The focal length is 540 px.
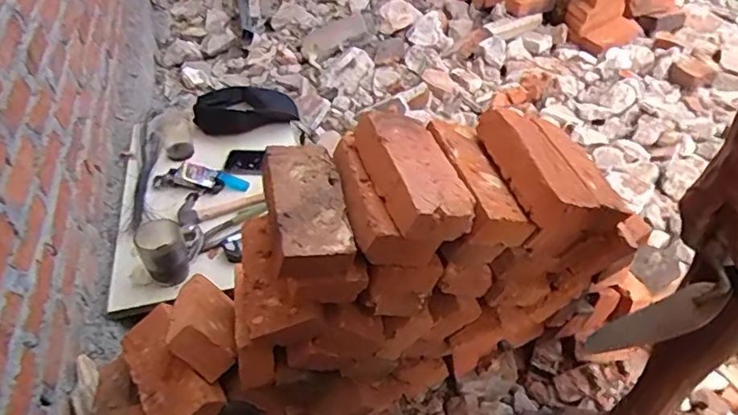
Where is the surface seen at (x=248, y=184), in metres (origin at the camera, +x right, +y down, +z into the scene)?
(-0.241, -0.046, 1.083)

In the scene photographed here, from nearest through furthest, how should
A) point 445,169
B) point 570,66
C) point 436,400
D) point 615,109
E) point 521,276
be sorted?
point 445,169
point 521,276
point 436,400
point 615,109
point 570,66

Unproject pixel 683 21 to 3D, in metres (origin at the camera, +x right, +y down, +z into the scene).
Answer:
(0.968, -0.573, 1.671)

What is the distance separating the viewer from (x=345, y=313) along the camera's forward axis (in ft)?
1.98

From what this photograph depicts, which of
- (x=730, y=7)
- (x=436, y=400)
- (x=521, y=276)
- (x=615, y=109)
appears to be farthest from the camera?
(x=730, y=7)

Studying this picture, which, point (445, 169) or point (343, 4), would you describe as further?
point (343, 4)

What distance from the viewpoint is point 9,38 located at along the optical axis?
75.2cm

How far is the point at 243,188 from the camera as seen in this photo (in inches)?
42.41

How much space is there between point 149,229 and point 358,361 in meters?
0.43

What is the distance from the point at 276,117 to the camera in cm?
123.7

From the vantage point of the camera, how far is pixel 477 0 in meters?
1.73

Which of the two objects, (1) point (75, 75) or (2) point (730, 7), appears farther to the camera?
(2) point (730, 7)

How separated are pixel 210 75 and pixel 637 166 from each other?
3.701 feet

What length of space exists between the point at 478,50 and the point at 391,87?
12.16 inches

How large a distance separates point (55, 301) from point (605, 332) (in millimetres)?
726

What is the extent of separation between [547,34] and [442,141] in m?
1.19

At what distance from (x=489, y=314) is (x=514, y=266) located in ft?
0.27

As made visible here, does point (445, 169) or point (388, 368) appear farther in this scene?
point (388, 368)

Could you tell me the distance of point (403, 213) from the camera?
525mm

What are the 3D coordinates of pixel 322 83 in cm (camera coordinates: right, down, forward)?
(-12.5, -33.6, 146.9)

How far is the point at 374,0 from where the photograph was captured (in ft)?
5.83

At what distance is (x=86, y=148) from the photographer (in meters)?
1.02

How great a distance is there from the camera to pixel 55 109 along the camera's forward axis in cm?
88.7
